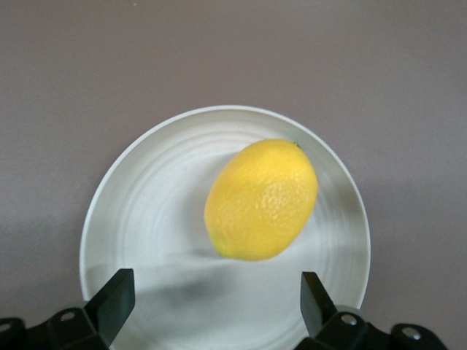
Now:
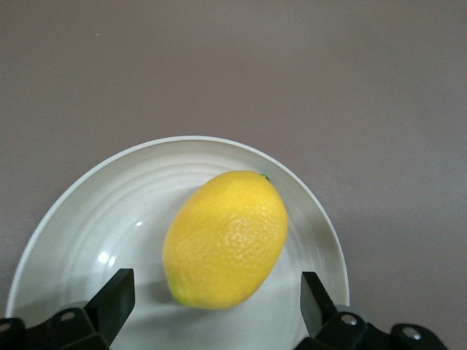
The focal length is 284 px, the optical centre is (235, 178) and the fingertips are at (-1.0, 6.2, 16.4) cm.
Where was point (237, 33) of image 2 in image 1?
out of view
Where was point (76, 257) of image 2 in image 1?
[129, 214]
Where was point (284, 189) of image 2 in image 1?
[313, 156]
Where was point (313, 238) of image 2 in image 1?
[339, 202]
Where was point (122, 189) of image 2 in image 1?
[165, 155]
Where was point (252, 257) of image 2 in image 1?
[285, 217]
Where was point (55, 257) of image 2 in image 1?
[112, 214]
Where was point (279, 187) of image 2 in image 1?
[309, 154]
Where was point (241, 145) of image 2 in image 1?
[273, 114]
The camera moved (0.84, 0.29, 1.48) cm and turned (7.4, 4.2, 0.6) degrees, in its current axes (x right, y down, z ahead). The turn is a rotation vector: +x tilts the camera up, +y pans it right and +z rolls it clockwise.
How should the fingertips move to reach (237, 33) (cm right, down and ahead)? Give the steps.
Same point in image 1: out of view, so can't triangulate
Estimated depth ≈ 24.3 cm
Right of the camera = (x - centre x) · depth / focal length = (237 - 235) · 24.3 / 284 = 0.2 cm
Down from the camera = (y - centre y) · depth / focal length = (33 - 178) · 24.3 / 284 = -12.4 cm
From the fingertips = (right, down, depth) - fingertips = (0.2, -12.4, 24.3) - (-1.0, 6.2, 16.4) = (1.2, -18.6, 7.9) cm
Between the fingers? no
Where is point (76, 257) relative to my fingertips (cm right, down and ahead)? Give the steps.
Same point in image 1: (129, 214)
Lens distortion: small
Without the rotation = (129, 214) rotated by (-7.4, -4.2, -0.6) degrees = (102, 255)
Parallax in x = 102 - 76 = 26 px
Pixels from centre = 102 - 235 = -133 px
Depth = (focal length · move right - pixels from centre · move ahead) / parallax = (284 · 0.84 - (-133) · 1.48) / 26 = (238.56 - (-196.84)) / 26 = 435.4 / 26 = 16.7 cm
Right of the camera = (x - centre x) · depth / focal length = (76 - 235) · 16.7 / 284 = -9.3 cm
Down from the camera = (y - centre y) · depth / focal length = (257 - 178) · 16.7 / 284 = 4.6 cm
From the fingertips = (right, down, depth) - fingertips = (-9.3, 4.6, 16.7) - (-1.0, 6.2, 16.4) = (-8.3, -1.6, 0.3) cm
Between the fingers? no
